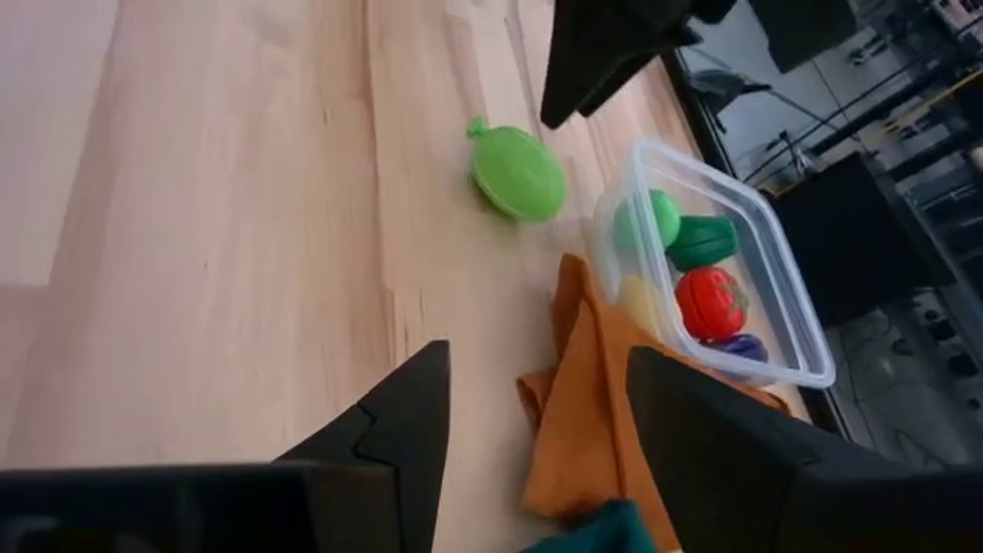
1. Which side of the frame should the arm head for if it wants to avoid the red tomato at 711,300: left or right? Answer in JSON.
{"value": "left"}
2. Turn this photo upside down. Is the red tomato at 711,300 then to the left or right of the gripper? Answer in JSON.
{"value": "left"}
